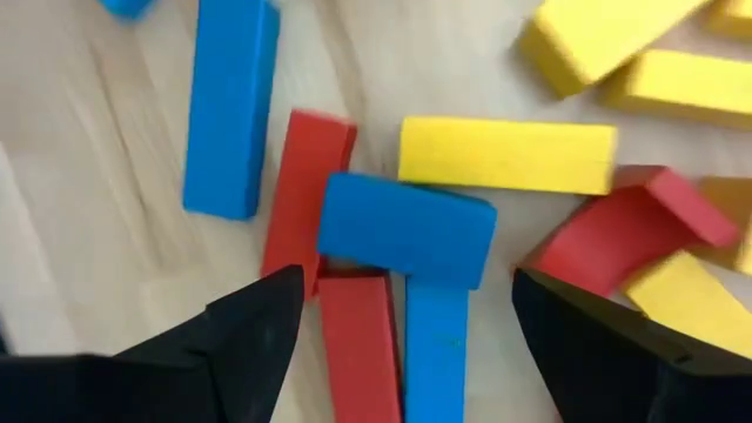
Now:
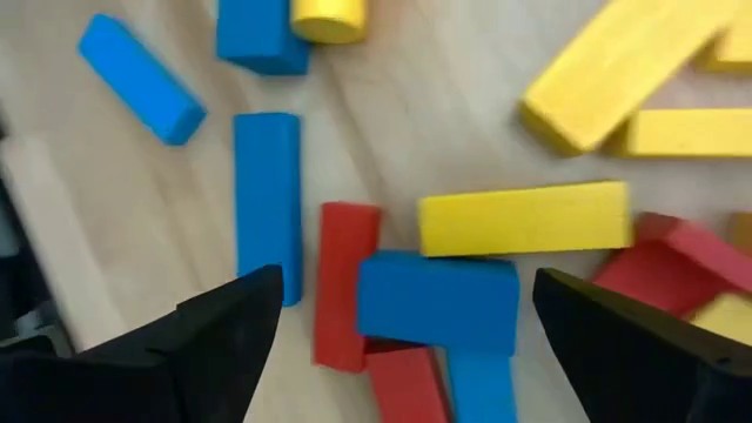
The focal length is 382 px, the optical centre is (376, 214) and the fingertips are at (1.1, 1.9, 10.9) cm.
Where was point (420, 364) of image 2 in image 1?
[375, 295]
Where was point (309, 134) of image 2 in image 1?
[288, 31]
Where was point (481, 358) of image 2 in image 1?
[441, 289]
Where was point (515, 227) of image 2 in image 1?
[497, 160]
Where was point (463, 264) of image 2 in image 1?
[438, 194]
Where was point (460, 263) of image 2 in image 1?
[436, 193]
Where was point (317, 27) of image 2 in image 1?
out of view
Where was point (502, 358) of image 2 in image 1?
[462, 291]
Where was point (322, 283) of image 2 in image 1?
[280, 198]
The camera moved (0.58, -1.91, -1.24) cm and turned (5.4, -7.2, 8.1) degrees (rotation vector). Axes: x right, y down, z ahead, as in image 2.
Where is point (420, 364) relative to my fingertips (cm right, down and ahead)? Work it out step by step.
Same point in image 1: (375, 295)
Lens distortion: small
Without the rotation = (375, 295) rotated by (-5.4, 7.2, -8.1) degrees = (438, 330)
Shift in y = 330 - 364 = -34 px
Pixels from centre = 330 - 214 = 116 px
Depth = (focal length · move down - pixels from centre · move ahead) / shift = (382 · (-1.91) - 116 · (-1.24)) / (-34) = (-729.62 - (-143.84)) / (-34) = -585.78 / (-34) = 17.2 cm
Right of the camera = (x - centre x) · depth / focal length = (420 - 376) · 17.2 / 382 = 2.0 cm
Down from the camera = (y - centre y) · depth / focal length = (364 - 214) · 17.2 / 382 = 6.8 cm
From the fingertips = (right, down, depth) - fingertips = (2.0, 6.8, 17.2) - (1.1, 1.9, 10.9) = (0.9, 4.9, 6.3) cm
Between the fingers? no
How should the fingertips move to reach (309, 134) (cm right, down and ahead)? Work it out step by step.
Same point in image 1: (288, 31)
Lens distortion: small
Without the rotation = (288, 31) rotated by (-5.4, 7.2, -8.1) degrees = (319, 87)
Shift in y = 87 - 134 = -47 px
Pixels from centre = 87 - 214 = -127 px
Depth = (focal length · move down - pixels from centre · move ahead) / shift = (382 · (-1.91) - (-127) · (-1.24)) / (-47) = (-729.62 - 157.48) / (-47) = -887.1 / (-47) = 18.9 cm
Right of the camera = (x - centre x) · depth / focal length = (309 - 376) · 18.9 / 382 = -3.3 cm
Down from the camera = (y - centre y) · depth / focal length = (134 - 214) · 18.9 / 382 = -4.0 cm
From the fingertips = (right, down, depth) - fingertips = (-3.3, -4.0, 18.9) - (1.1, 1.9, 10.9) = (-4.4, -5.9, 8.0) cm
Between the fingers? no
